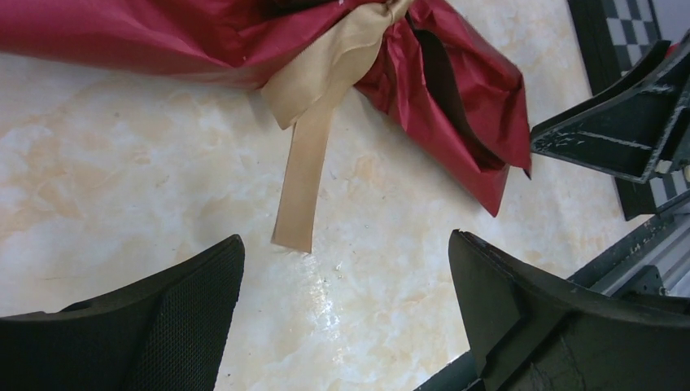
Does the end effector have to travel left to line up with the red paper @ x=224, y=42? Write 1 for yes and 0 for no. 1
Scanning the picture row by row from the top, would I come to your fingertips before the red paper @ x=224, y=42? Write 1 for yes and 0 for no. 0
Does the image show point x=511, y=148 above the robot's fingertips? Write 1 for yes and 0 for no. 1
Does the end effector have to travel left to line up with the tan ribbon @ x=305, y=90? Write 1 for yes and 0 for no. 1
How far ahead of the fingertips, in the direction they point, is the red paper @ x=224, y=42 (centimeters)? 6.7 cm
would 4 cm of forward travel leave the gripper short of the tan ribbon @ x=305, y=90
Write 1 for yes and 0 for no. 1
